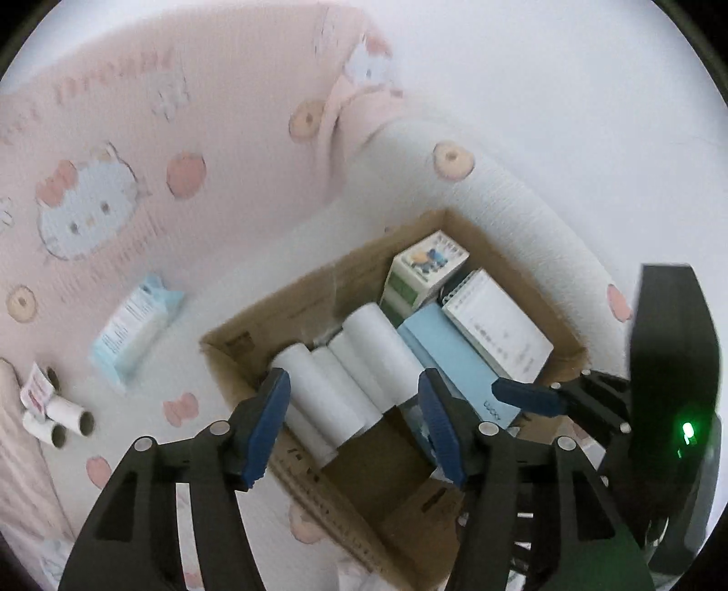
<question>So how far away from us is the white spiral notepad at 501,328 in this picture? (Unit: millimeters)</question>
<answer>233</answer>
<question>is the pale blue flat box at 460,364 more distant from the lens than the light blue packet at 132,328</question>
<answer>Nope.</answer>
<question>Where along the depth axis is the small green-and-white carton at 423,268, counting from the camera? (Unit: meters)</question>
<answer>0.252</answer>
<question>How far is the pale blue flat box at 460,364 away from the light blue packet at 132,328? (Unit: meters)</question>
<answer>0.455</answer>
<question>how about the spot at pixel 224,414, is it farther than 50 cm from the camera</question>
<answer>Nope.</answer>
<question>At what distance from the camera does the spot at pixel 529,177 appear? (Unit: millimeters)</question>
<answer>243</answer>
